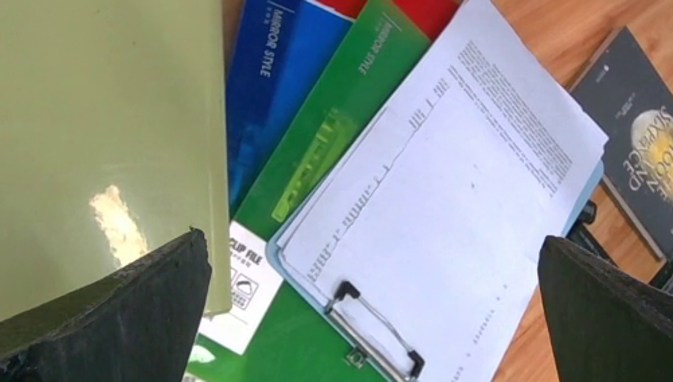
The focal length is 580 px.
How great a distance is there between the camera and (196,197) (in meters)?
0.248

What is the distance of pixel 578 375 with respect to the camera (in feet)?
0.391

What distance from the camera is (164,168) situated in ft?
0.792

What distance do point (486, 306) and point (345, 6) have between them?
274 millimetres

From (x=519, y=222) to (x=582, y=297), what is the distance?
41.0 cm

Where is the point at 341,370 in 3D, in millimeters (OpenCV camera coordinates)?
(5, 128, 420)

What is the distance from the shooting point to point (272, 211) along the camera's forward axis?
0.400 meters

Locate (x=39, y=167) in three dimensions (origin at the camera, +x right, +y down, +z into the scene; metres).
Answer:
(-0.107, -0.009, 0.217)

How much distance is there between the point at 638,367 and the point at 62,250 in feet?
0.640

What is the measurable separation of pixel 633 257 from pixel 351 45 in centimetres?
39.0

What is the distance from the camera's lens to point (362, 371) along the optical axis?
42.8 cm

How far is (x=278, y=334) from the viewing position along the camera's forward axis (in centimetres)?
39.8

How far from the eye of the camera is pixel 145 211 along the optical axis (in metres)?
0.235

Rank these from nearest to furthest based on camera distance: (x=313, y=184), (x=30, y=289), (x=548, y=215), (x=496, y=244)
(x=30, y=289) → (x=313, y=184) → (x=496, y=244) → (x=548, y=215)

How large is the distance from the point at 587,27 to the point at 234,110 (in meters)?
0.417

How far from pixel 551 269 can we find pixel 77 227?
17.0 cm

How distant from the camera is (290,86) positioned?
43.2 cm

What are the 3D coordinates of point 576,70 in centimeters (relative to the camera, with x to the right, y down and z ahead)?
(25.5, -12.7, 59.5)

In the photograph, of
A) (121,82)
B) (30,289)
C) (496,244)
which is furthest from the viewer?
(496,244)

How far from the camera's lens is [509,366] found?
20.56 inches

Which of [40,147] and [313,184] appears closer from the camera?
[40,147]

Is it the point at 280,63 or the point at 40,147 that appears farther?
the point at 280,63

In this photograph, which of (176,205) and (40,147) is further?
(176,205)
